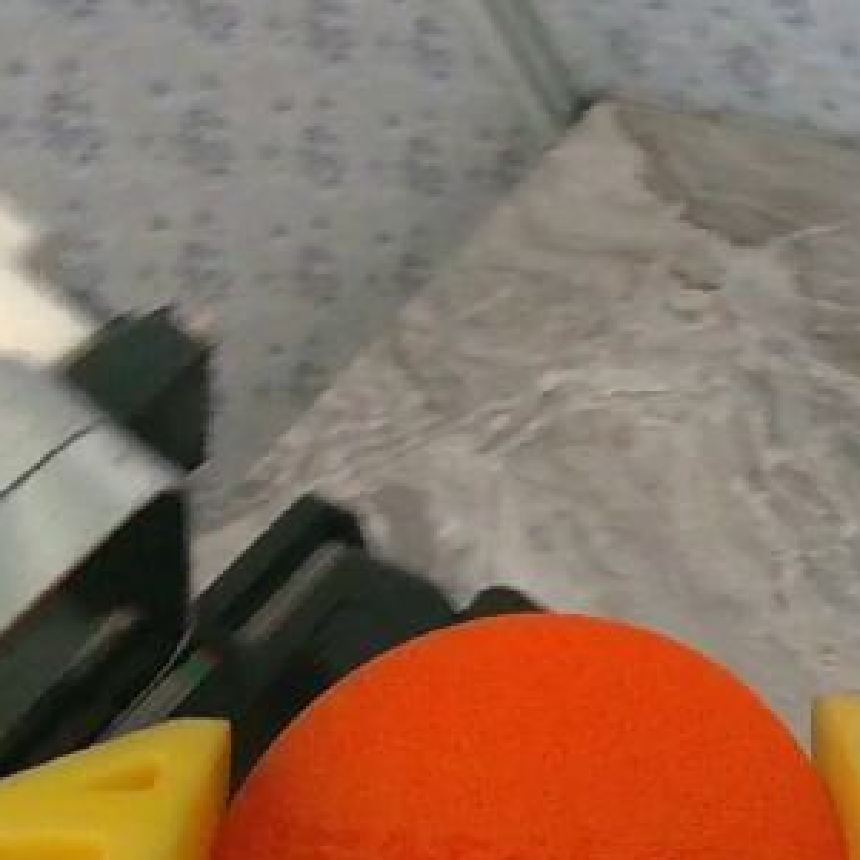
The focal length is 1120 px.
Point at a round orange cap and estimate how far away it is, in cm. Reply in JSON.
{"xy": [527, 830], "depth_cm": 7.8}
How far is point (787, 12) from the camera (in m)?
0.643
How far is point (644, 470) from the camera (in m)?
0.584
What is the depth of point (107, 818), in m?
0.072
